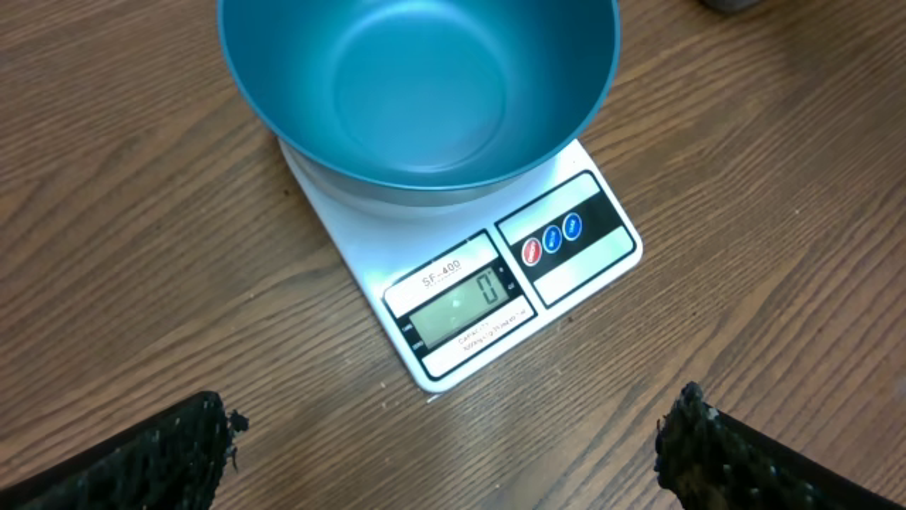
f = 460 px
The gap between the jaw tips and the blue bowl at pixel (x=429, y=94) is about twenty centimetres.
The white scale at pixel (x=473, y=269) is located sixteen centimetres from the end effector's fingertips.
